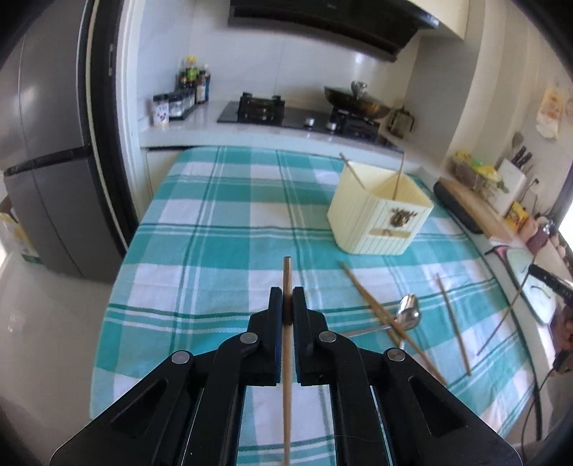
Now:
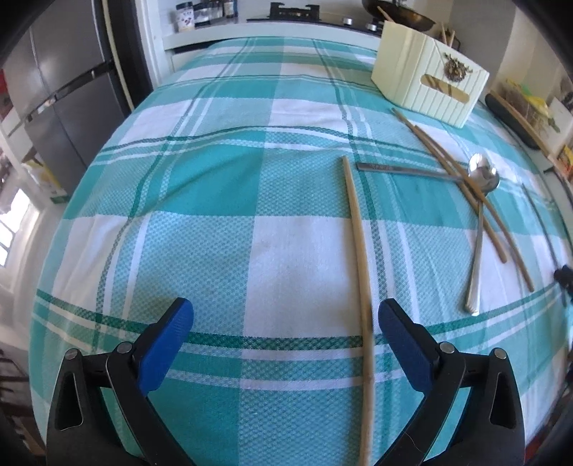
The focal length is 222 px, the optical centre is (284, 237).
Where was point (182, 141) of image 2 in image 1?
[187, 319]
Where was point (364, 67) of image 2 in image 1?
[322, 195]
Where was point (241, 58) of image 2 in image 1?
[214, 190]
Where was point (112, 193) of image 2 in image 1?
[144, 362]
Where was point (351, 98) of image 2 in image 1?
[309, 259]
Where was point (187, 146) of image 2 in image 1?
[193, 327]
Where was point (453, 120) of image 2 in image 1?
[395, 252]
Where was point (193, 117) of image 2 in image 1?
[188, 290]
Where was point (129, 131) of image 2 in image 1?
[133, 290]
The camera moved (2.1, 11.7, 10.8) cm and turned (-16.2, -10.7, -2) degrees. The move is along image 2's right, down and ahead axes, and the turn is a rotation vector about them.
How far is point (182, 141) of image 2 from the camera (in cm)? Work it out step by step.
In image 1: (187, 319)
Lens distortion: too large to triangulate
Estimated depth ~ 17.8 cm
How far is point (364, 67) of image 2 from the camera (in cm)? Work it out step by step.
In image 1: (322, 195)
Lens distortion: too large to triangulate
Estimated depth ~ 33.4 cm
